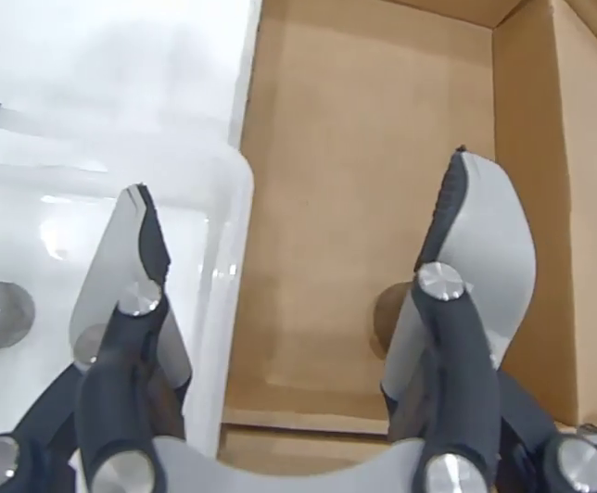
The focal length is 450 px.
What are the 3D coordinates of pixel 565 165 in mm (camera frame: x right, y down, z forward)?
(178, -52, 284)

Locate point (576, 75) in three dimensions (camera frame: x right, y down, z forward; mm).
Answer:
(209, -127, 309)

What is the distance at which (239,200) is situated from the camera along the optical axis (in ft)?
0.685

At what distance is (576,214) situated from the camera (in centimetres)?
27.9

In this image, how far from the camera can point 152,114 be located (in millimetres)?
301

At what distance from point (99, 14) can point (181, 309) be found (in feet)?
0.717

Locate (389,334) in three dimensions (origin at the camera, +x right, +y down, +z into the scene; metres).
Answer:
(0.058, 0.058, 0.297)

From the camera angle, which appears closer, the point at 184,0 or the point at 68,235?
the point at 68,235

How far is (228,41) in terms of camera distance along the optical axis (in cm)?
31.9

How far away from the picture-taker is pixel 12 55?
28.8 cm

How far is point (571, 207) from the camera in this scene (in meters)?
0.278

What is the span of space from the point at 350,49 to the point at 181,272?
21.1 cm

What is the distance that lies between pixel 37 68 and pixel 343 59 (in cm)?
21.9

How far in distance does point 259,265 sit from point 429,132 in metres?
0.168

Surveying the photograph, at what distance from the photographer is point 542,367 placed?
28.6 cm

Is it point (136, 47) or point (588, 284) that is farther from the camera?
point (136, 47)

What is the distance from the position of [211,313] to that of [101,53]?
0.218 meters

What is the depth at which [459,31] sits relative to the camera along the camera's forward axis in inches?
13.98

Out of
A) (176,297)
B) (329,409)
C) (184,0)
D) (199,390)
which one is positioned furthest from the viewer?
(184,0)

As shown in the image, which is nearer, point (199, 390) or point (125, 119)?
point (199, 390)

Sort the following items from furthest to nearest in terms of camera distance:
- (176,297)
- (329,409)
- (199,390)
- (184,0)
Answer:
1. (184,0)
2. (176,297)
3. (329,409)
4. (199,390)

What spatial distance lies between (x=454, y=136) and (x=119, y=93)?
0.254m

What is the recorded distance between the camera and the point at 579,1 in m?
0.316
